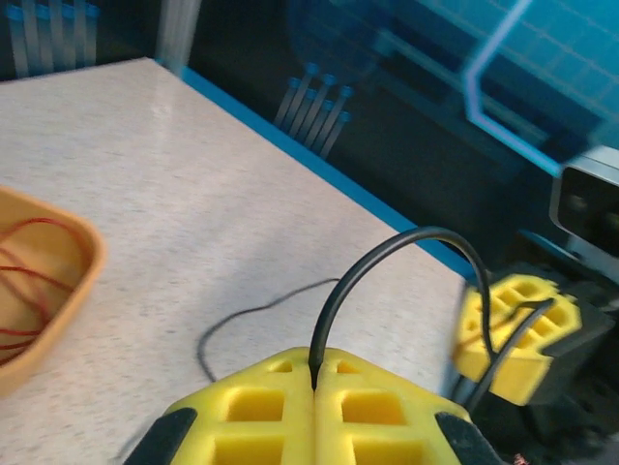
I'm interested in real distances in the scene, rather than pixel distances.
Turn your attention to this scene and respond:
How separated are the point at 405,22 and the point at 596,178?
477 mm

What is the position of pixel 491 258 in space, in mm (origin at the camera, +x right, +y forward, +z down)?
(331, 679, 47)

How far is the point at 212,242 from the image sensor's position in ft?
1.547

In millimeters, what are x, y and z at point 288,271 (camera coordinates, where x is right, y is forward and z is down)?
(-27, 491, 52)

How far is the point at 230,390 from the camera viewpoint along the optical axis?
0.069m

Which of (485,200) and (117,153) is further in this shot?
(485,200)

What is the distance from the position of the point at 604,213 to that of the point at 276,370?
18.7 cm

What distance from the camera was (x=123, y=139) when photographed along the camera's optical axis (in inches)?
20.88

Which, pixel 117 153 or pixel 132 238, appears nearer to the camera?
pixel 132 238

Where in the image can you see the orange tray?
(39,339)

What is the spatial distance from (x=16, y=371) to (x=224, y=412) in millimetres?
271

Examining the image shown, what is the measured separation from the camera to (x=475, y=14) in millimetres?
515

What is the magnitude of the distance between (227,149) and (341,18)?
276 mm

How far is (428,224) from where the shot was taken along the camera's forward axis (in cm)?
70.2

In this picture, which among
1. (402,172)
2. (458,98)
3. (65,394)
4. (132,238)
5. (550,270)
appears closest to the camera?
(550,270)

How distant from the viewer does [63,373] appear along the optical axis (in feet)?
1.023

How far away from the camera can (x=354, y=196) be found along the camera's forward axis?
2.254ft

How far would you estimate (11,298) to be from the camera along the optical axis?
328mm
